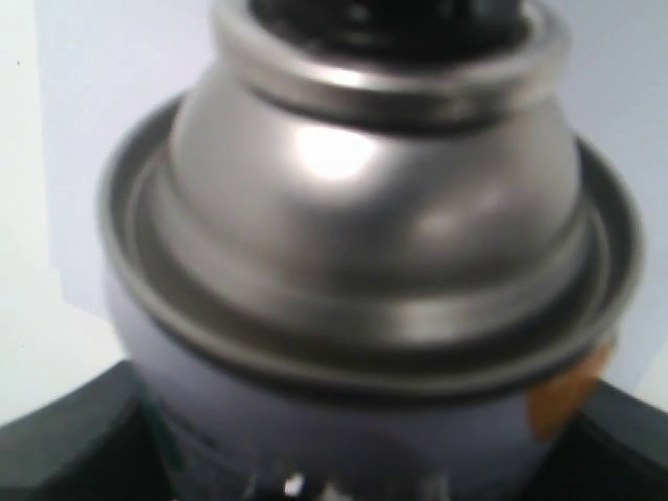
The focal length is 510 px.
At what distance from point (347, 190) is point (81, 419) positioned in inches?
5.12

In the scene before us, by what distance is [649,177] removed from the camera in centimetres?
12.2

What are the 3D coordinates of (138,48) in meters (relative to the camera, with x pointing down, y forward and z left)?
(-0.055, 0.159, 0.060)

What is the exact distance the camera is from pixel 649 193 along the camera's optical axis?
12.4cm

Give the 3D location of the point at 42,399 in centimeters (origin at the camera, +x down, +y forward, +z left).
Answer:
(8.9, 26.9, 15.0)

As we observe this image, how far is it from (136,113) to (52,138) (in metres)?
0.04

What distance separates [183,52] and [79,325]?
0.14 metres

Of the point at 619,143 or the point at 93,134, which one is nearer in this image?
the point at 619,143

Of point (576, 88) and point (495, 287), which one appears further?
point (495, 287)

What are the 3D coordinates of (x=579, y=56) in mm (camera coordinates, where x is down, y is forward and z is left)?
(-39, 117, -56)

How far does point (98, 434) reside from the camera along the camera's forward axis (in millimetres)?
70

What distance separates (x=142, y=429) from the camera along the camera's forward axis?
80 millimetres

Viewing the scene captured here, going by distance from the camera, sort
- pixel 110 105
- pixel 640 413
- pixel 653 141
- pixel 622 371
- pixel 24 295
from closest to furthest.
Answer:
pixel 640 413 < pixel 653 141 < pixel 622 371 < pixel 110 105 < pixel 24 295

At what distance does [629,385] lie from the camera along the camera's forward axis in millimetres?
146

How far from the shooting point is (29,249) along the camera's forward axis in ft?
0.72

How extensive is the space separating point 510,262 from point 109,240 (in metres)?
0.15

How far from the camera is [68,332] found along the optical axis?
0.773 feet

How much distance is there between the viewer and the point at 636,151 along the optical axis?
0.12 meters

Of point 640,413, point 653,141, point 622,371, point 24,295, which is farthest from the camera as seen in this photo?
point 24,295

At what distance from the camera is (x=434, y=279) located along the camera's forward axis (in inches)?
7.36

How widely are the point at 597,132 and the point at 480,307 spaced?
0.08 m

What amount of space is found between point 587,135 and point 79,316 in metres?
0.21

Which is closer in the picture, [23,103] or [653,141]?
[653,141]
